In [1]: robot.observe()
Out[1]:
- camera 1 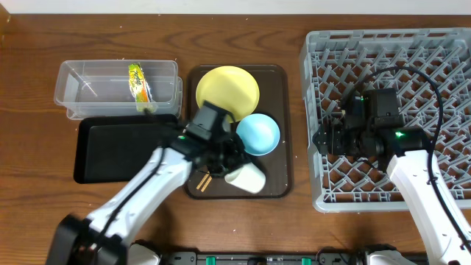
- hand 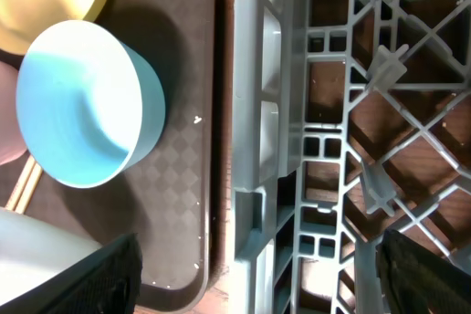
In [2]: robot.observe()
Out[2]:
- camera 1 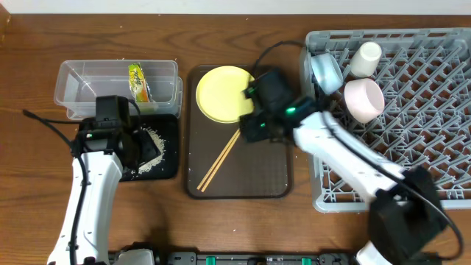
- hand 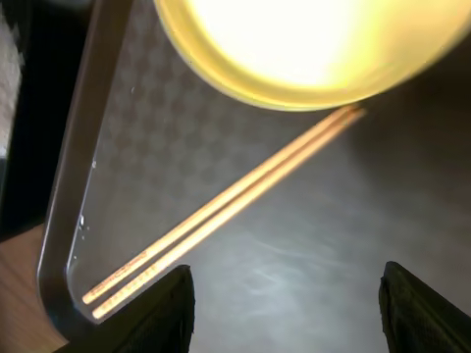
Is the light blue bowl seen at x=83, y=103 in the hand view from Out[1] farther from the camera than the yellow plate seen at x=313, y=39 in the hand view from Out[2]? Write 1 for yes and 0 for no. 1
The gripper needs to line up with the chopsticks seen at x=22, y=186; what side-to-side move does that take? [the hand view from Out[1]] Left: 24.3 cm.
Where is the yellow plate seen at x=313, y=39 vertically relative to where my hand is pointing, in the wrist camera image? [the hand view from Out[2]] Up: 6.6 cm.
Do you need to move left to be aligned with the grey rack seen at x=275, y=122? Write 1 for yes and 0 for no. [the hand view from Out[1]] 0
